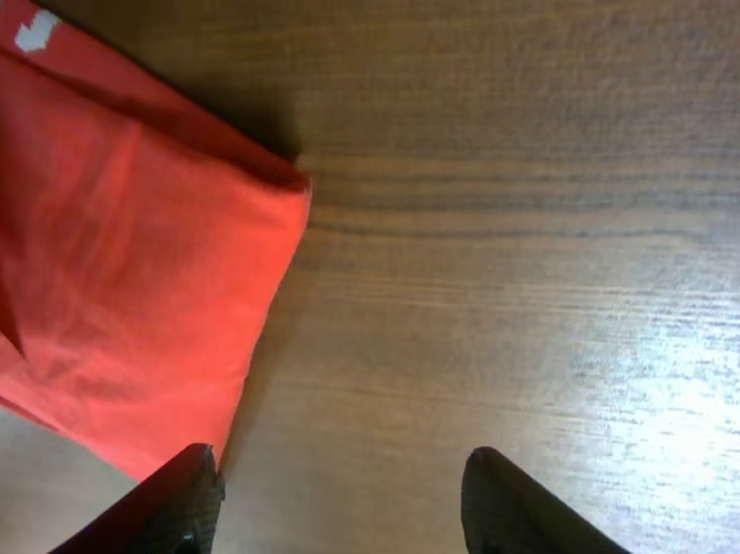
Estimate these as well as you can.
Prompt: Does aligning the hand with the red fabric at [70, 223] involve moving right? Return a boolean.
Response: false

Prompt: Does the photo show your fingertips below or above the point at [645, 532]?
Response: above

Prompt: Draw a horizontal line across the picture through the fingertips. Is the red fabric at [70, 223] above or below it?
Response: above

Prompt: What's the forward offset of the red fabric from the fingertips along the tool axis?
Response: ~4.6 inches

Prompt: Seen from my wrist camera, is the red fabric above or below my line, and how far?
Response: 0.4 inches up

